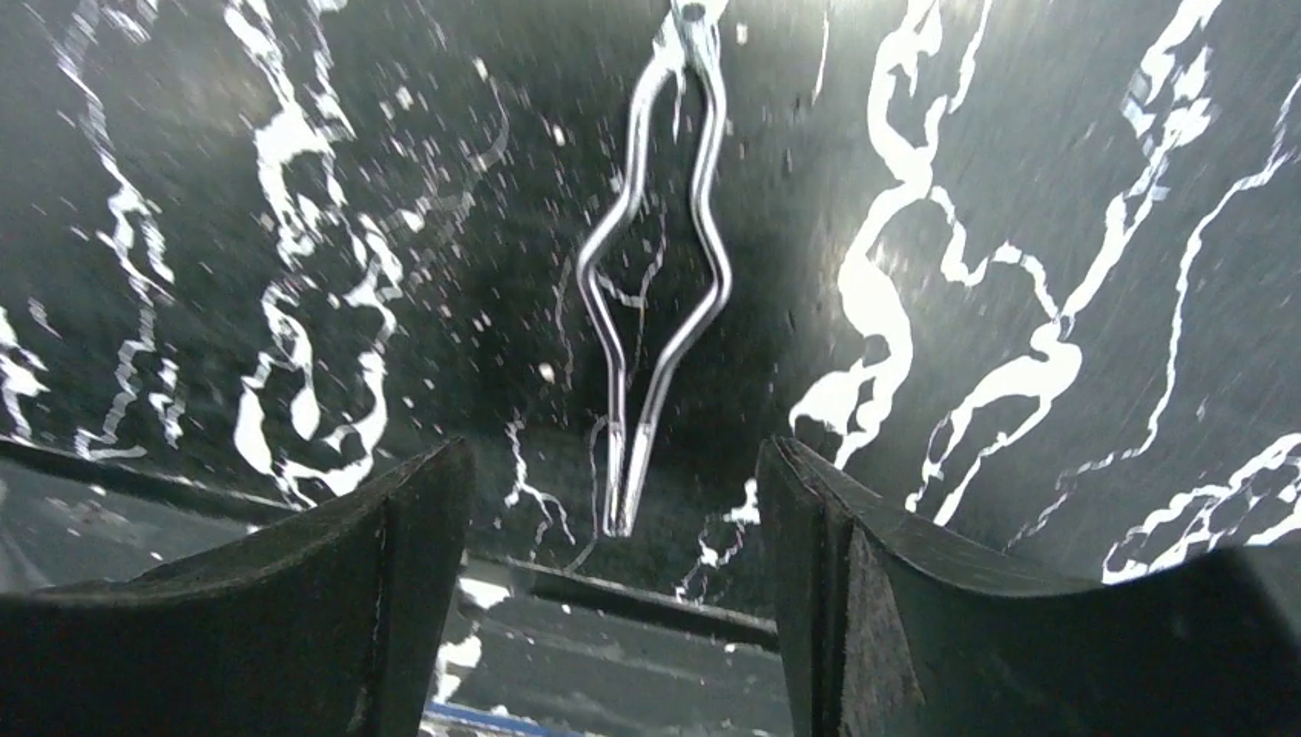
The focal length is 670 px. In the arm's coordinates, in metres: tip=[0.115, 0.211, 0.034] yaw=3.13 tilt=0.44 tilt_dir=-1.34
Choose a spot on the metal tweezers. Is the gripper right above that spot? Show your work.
Metal tweezers: at (626, 438)
Spot straight below the gripper: (627, 400)
Error right in the picture ~ -0.001 m
Error up in the picture ~ -0.011 m
Picture right, in the arm's axes = (cos(yaw), sin(yaw)) = (cos(3.13), sin(3.13)) = (-1.000, 0.012)
Picture up, in the arm's axes = (-sin(yaw), cos(yaw)) = (-0.012, -1.000)
Move = error right * picture right + error up * picture up = -0.001 * (-1.000, 0.012) + (-0.011) * (-0.012, -1.000) = (0.001, 0.011) m
Target = tip + move = (0.115, 0.211) + (0.001, 0.011) = (0.116, 0.222) m
Distance to move = sqrt(0.001**2 + 0.011**2) = 0.011 m
Lined up (within 0.02 m)? 0.011 < 0.02, so yes
